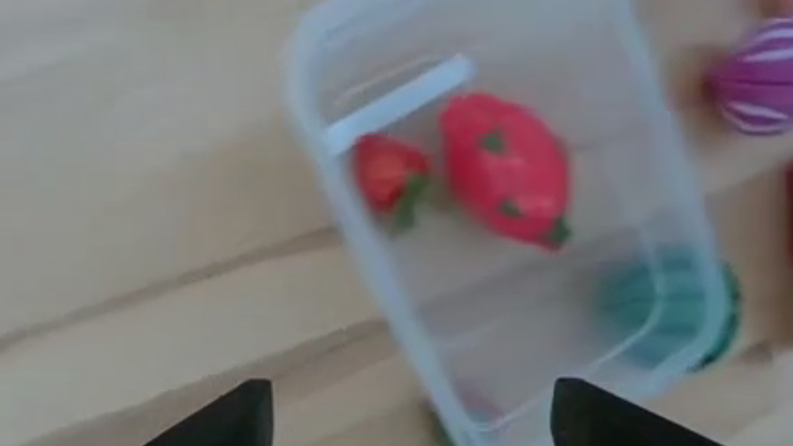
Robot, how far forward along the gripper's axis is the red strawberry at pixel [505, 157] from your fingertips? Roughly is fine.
Around 15 cm.
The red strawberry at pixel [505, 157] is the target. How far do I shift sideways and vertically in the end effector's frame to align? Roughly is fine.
Right by 5 cm, up by 3 cm.
